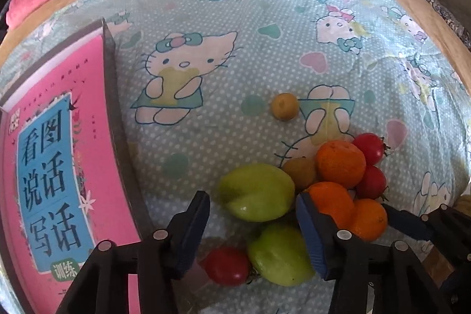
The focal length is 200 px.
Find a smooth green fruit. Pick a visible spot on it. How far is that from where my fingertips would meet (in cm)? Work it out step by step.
Where the fingertips would meet: pixel (254, 196), depth ≈ 13.1 cm
Smooth green fruit: pixel (256, 192), depth ≈ 11.9 cm
Ahead = object depth - fingertip depth = 11.9 - 13.1 = -1.2 cm
Right of the fingertips ≈ 0.1 cm
Down from the fingertips ≈ -0.6 cm
Straight-line distance = √(ahead² + right² + down²) = √((-1.2)² + 0.1² + (-0.6)²) = 1.3 cm
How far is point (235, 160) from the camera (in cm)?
15.1
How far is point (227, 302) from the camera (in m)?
0.114
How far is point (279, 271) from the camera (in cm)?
10.8
